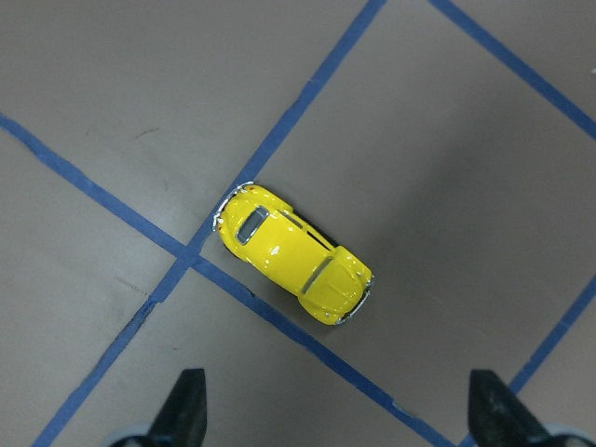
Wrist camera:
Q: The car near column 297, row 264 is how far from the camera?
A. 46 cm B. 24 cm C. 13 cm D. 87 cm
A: B
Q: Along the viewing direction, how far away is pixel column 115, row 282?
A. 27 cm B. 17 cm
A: A
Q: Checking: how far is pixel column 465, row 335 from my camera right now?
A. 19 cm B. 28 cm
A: B
